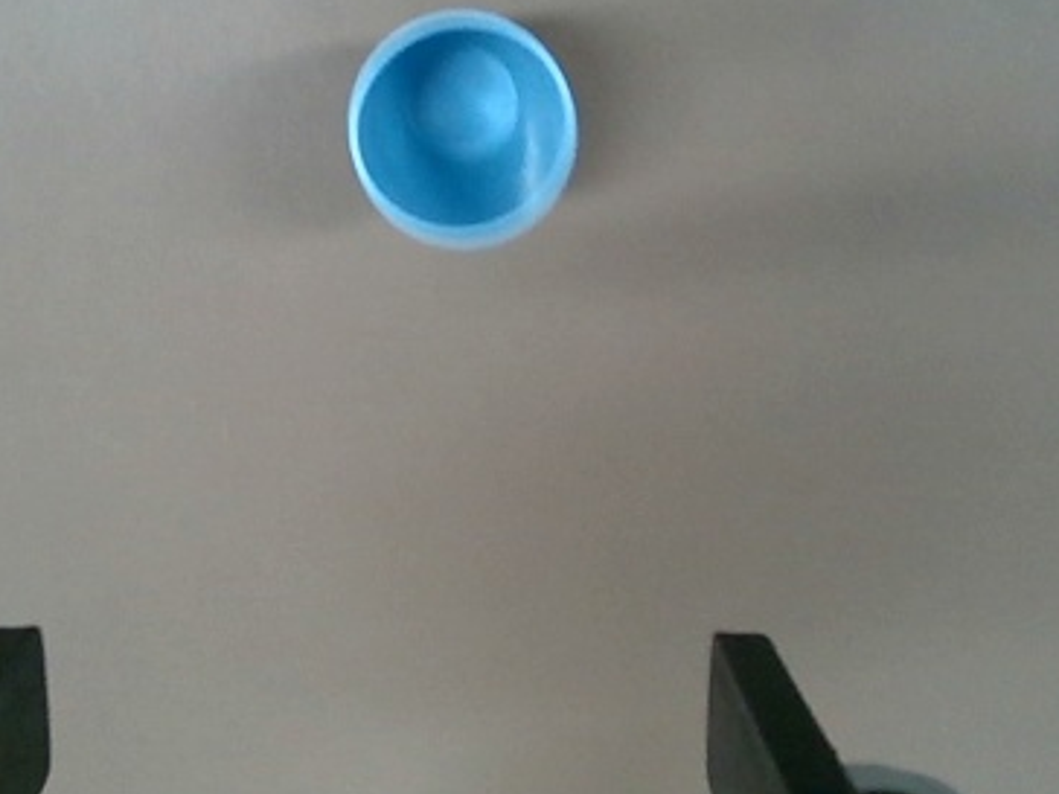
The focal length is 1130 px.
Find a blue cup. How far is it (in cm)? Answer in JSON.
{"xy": [461, 109], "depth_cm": 48.0}
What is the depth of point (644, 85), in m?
0.481
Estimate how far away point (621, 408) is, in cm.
51.8
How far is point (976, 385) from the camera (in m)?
0.515
